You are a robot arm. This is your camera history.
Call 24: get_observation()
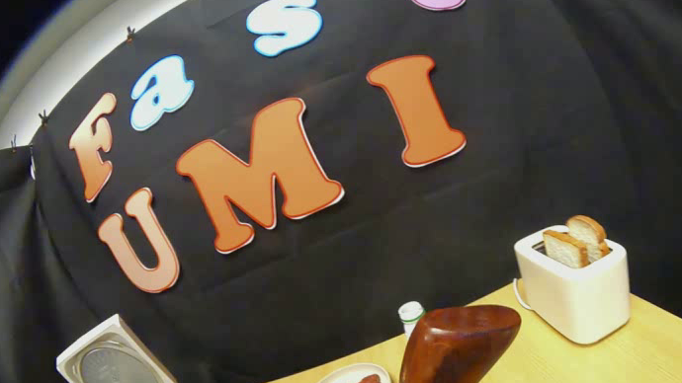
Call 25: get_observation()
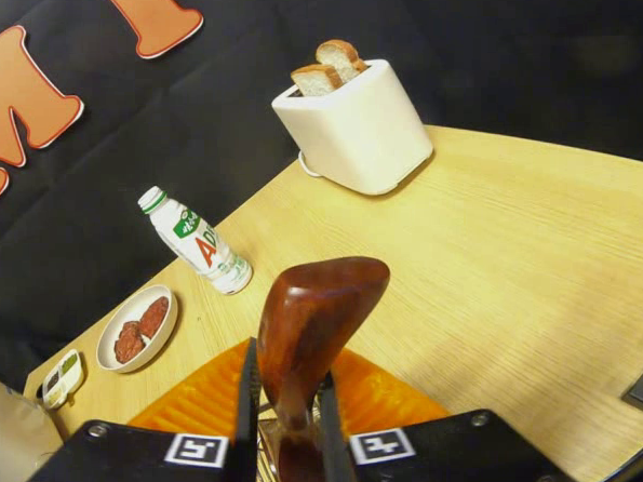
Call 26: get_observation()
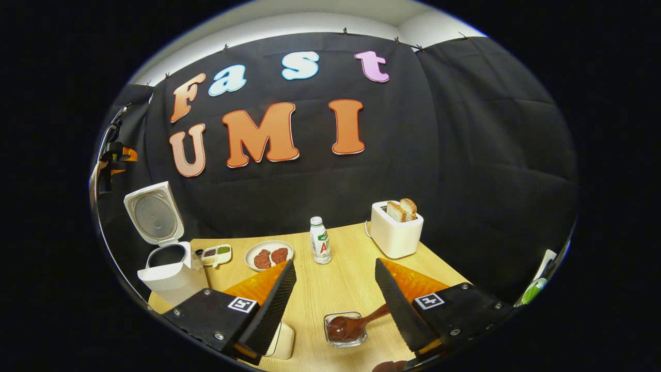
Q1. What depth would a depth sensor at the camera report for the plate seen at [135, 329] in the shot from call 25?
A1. 50.9 cm or so.

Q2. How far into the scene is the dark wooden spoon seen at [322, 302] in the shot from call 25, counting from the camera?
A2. About 8.0 cm.

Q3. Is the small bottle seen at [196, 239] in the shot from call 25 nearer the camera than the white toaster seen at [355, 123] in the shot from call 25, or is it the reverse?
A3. The white toaster, it seems.

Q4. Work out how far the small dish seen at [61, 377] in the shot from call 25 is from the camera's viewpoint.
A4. I'd estimate 51.0 cm.

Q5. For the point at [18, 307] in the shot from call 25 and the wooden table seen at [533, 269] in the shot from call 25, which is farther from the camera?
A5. The point at [18, 307] in the shot from call 25, it's more distant.

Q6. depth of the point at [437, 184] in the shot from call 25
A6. That's 39.9 cm.

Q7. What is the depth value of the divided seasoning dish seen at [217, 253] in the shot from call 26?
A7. It's roughly 55.2 cm from the lens.

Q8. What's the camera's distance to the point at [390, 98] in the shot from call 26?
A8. Estimated at 70.2 cm.

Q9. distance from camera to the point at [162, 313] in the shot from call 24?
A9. Around 81.1 cm.

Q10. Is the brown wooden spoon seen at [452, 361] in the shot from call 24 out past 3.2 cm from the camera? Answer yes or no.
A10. Yes

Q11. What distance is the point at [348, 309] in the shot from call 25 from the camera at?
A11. The depth is 8.4 cm.

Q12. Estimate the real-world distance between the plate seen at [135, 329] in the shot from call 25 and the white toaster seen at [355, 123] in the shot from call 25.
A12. Roughly 49.6 cm in a straight line.

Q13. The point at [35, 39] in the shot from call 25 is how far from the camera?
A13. It's about 39.4 cm away.

